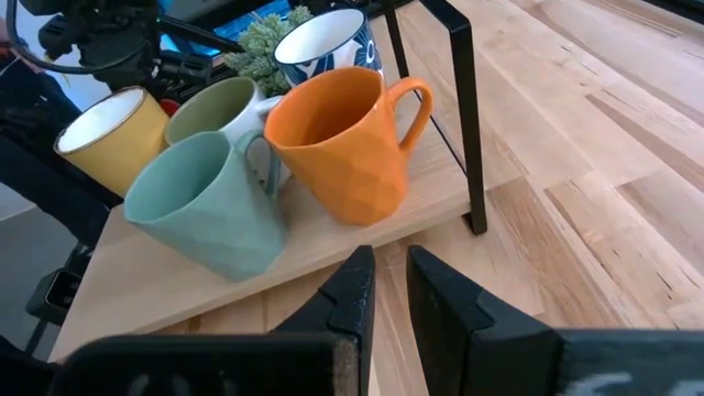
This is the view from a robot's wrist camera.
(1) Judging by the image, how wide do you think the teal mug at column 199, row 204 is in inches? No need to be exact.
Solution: roughly 4 in
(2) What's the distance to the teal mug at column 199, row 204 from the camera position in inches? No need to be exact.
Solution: I'd say 9 in.
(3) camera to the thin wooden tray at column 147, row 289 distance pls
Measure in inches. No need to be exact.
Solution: 13 in from the camera.
